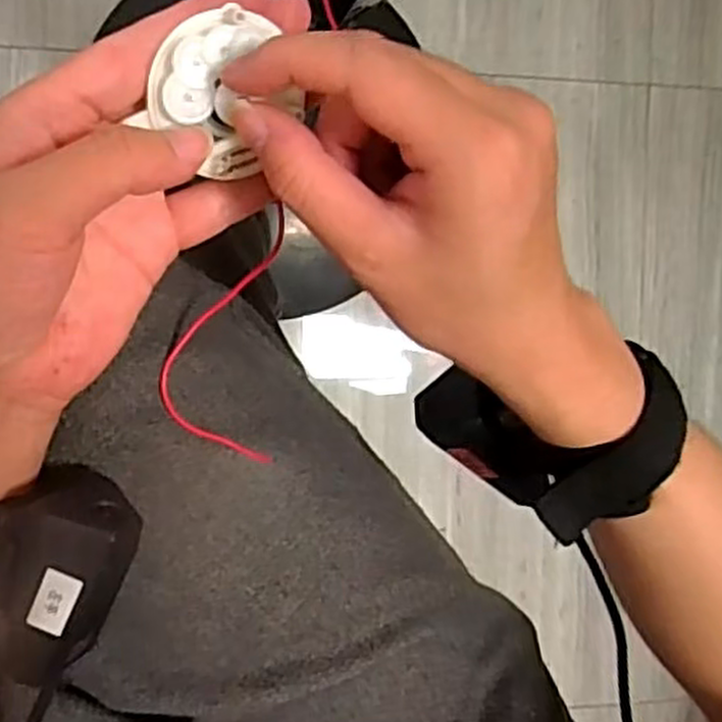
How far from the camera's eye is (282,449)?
31.9 cm

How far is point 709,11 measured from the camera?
1.045m

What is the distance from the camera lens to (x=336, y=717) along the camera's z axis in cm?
33.8

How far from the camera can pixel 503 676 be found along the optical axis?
14.93 inches

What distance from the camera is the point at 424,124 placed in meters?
0.217

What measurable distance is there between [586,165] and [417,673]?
822 millimetres

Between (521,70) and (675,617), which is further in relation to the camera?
(521,70)

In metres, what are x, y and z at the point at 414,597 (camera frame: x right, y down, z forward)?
(0.022, 0.099, 0.345)

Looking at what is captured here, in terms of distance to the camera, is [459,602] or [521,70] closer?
[459,602]

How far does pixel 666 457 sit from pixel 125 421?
0.191 meters

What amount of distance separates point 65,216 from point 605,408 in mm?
179

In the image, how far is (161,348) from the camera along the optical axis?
296mm

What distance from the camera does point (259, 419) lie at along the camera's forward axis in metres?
0.318

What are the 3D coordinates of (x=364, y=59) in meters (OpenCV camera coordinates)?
(0.001, -0.080, 0.217)

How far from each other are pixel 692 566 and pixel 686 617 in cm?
2.5

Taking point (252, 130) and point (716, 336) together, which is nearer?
point (252, 130)

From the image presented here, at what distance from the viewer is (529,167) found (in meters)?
0.228

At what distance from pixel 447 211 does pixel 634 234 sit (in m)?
0.891

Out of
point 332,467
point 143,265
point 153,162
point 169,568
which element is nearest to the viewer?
point 153,162

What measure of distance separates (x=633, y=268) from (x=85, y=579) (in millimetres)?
925

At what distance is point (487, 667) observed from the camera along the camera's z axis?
0.374 metres

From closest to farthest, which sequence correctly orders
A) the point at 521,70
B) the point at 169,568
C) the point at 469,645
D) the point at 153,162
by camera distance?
the point at 153,162 < the point at 169,568 < the point at 469,645 < the point at 521,70

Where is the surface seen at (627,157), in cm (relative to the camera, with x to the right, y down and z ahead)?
(32.9, -25.3, 103.9)
